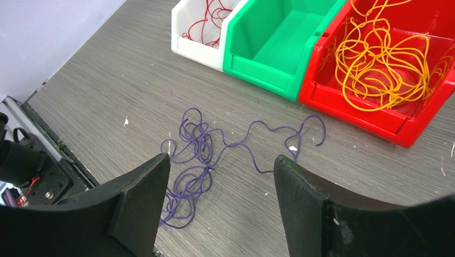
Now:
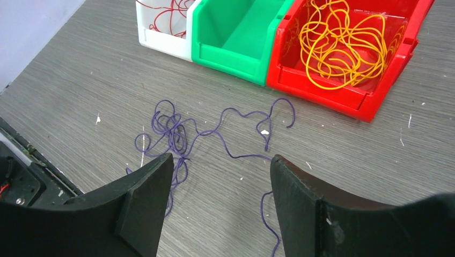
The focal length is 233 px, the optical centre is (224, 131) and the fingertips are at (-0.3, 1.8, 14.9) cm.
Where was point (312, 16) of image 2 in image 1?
[350, 33]
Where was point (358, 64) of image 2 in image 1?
[398, 86]
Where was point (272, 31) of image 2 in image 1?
[309, 48]
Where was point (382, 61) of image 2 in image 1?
[423, 84]
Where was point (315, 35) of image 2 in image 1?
[351, 53]
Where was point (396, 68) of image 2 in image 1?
[444, 94]
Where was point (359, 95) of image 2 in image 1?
[398, 118]
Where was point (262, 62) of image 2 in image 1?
[296, 78]
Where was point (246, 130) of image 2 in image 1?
[273, 144]
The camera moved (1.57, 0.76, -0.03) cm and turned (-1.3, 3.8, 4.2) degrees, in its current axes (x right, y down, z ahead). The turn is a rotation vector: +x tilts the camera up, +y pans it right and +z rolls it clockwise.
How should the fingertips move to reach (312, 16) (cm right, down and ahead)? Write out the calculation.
Match in image 1: (350, 33)
Lens distortion: small, but the parallax is too slight for a reliable depth
Depth ≈ 27.6 cm
Right of the camera ≈ 10.5 cm
Down from the camera ≈ -13.8 cm
From the fingertips = (right, down, depth) − fingertips = (10.5, -13.8, 27.6) − (-0.3, 1.8, 14.9) = (10.8, -15.6, 12.7) cm
Would the fingertips close on that exact spot? no
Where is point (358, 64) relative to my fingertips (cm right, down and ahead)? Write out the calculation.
Match in image 1: (398, 86)
Lens distortion: small, but the parallax is too slight for a reliable depth
Depth ≈ 27.7 cm
Right of the camera ≈ 16.1 cm
Down from the camera ≈ -8.1 cm
From the fingertips = (right, down, depth) − fingertips = (16.1, -8.1, 27.7) − (-0.3, 1.8, 14.9) = (16.4, -9.9, 12.8) cm
Would the fingertips close on that exact spot? no
